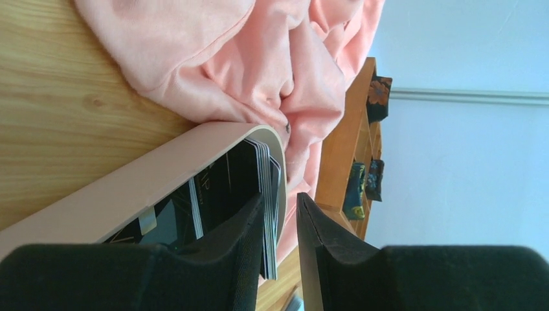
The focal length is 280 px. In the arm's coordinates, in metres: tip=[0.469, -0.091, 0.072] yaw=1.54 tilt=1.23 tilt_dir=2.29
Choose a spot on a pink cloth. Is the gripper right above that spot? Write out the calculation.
Pink cloth: pixel (245, 61)
Spot straight below the gripper: (231, 185)
Error right in the image ≈ 0.023 m
Error up in the image ≈ 0.073 m
Image right, in the arm's axes = (cos(yaw), sin(yaw)) = (cos(1.54), sin(1.54)) = (0.031, 1.000)
Image up, in the arm's axes = (-sin(yaw), cos(yaw)) = (-1.000, 0.031)
Move = error right · image right + error up · image up = 0.023 · (0.031, 1.000) + 0.073 · (-1.000, 0.031) = (-0.072, 0.025) m
Goal = tip + move = (0.469, -0.091) + (-0.072, 0.025) = (0.397, -0.066) m
Length of the move = √((-0.072)² + 0.025²) = 0.076 m
Lined up (within 0.02 m)? 0.076 ≥ 0.02, so no
